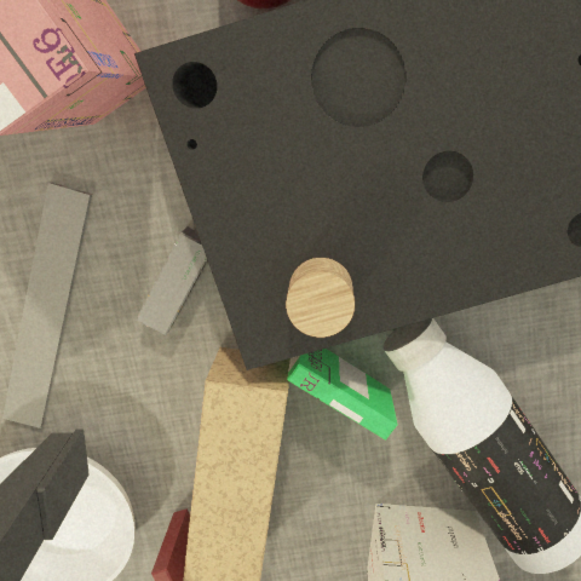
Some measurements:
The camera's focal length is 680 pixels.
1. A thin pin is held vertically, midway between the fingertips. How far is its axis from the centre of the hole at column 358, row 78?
Roughly 3 inches
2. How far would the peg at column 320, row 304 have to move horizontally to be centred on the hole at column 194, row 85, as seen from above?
Roughly 4 inches
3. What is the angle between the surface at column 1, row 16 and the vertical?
Roughly 90 deg
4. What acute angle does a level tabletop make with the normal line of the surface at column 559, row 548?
Roughly 85 deg
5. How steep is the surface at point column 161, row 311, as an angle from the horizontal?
Roughly 0 deg
